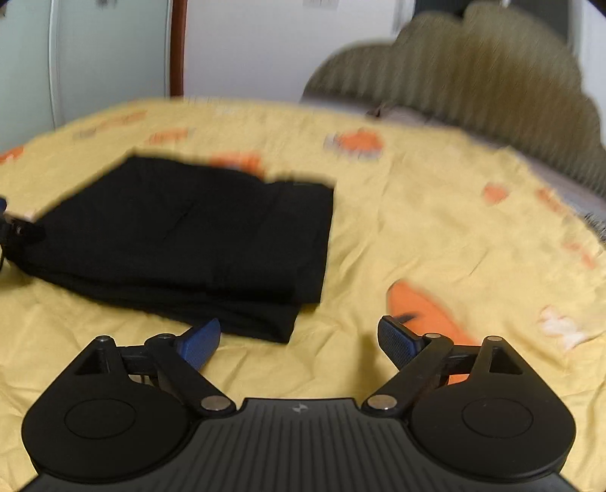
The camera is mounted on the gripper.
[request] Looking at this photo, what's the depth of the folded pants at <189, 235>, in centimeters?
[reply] I'd say 18.6 cm.
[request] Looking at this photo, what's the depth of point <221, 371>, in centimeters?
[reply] I'd say 13.3 cm.
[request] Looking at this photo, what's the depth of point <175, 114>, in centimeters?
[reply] I'd say 55.7 cm.
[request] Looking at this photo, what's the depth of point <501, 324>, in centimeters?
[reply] I'd say 16.8 cm.
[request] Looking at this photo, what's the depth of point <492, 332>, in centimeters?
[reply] I'd say 16.2 cm.
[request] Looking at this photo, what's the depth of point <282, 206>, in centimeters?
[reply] I'd say 21.3 cm.
